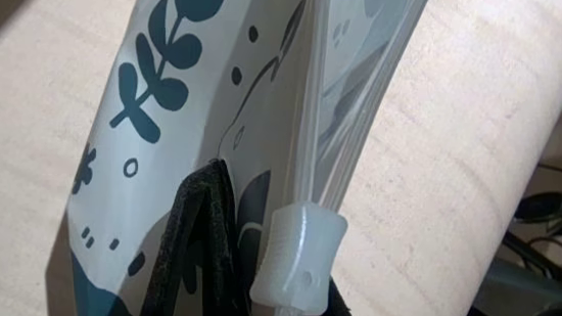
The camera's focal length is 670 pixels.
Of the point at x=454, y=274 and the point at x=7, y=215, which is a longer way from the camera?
the point at x=454, y=274

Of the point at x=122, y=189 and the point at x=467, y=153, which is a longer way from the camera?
the point at x=467, y=153

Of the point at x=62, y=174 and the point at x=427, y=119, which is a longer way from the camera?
the point at x=427, y=119

